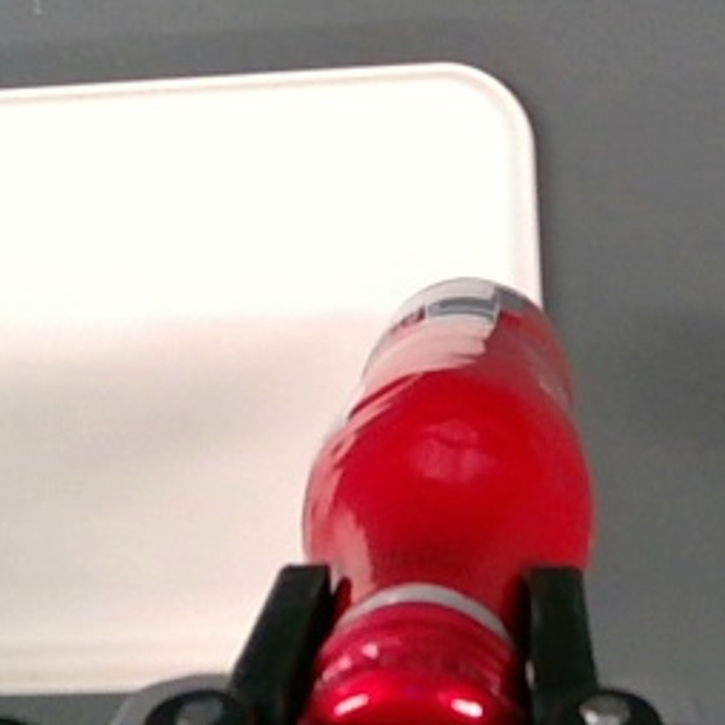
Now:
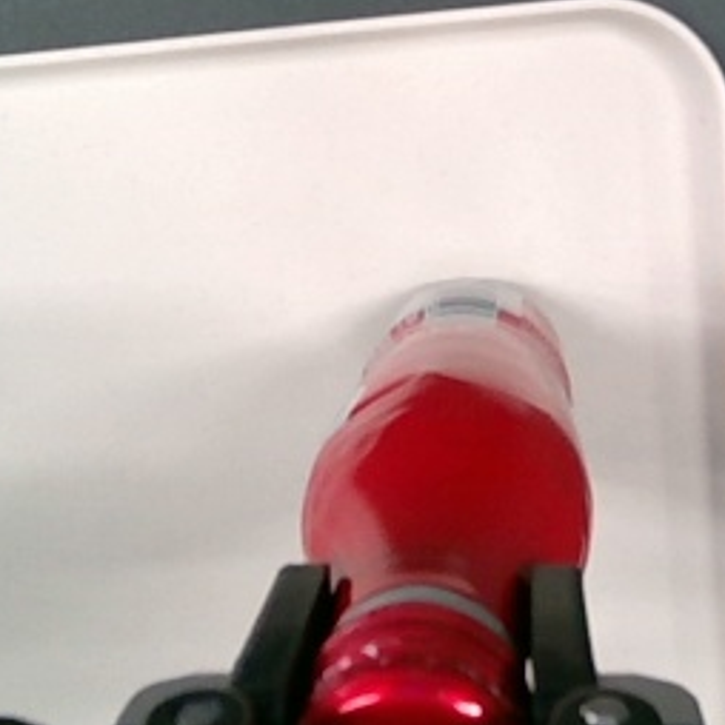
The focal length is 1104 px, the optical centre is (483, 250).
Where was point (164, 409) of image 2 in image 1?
[157, 321]
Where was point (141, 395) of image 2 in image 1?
[143, 311]
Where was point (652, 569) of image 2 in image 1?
hidden
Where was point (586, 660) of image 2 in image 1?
on the gripper
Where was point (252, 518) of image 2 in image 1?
[213, 397]
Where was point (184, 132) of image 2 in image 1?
[178, 139]
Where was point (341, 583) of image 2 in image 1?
on the gripper
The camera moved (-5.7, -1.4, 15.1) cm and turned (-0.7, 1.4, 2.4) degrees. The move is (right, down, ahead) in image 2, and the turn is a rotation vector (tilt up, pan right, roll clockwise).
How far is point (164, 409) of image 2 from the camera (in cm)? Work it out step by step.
Same point in image 1: (157, 321)
Lens distortion: small
With the camera's turn undone = (157, 321) rotated by (0.7, -1.4, -2.4) degrees = (131, 322)
Parallax in y = 322 - 409 = -87 px
Pixels from centre = 322 - 250 = 72 px
Depth = (focal length * move down - pixels from centre * move ahead) / parallax = (1104 * (-1.4) - 72 * 15.1) / (-87) = (-1545.6 - 1087.2) / (-87) = -2632.8 / (-87) = 30.3 cm
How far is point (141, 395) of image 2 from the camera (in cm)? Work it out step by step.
Same point in image 1: (143, 311)
Lens distortion: small
With the camera's turn undone = (143, 311) rotated by (0.7, -1.4, -2.4) degrees = (116, 313)
Parallax in y = 313 - 395 = -82 px
Pixels from centre = 313 - 250 = 63 px
Depth = (focal length * move down - pixels from centre * move ahead) / parallax = (1104 * (-1.4) - 63 * 15.1) / (-82) = (-1545.6 - 951.3) / (-82) = -2496.9 / (-82) = 30.5 cm
